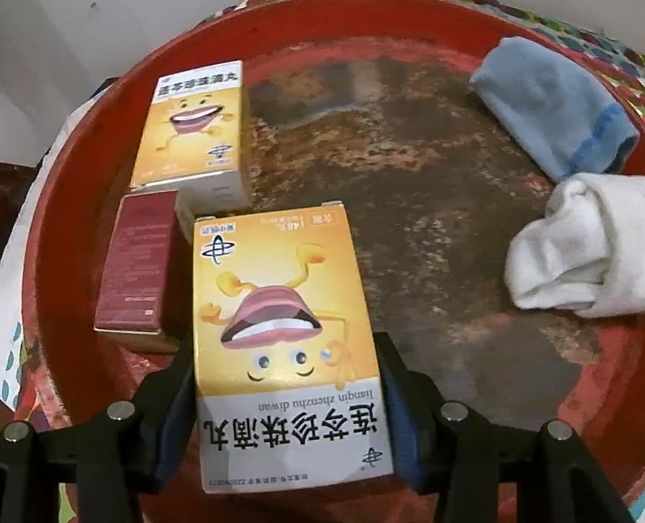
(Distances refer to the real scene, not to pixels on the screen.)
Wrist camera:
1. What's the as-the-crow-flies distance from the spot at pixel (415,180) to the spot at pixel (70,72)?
689 mm
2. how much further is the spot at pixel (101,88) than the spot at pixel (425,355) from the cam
350 mm
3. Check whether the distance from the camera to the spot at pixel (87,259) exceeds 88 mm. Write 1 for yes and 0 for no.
1
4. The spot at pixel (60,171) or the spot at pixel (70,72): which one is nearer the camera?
the spot at pixel (60,171)
